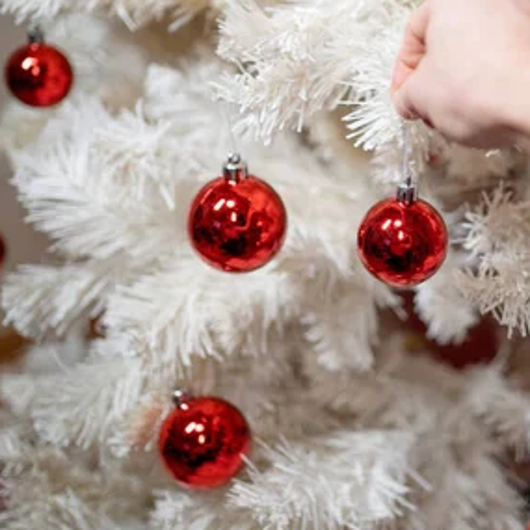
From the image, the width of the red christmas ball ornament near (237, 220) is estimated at 59 millimetres.
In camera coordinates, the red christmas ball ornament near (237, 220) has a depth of 797 millimetres.
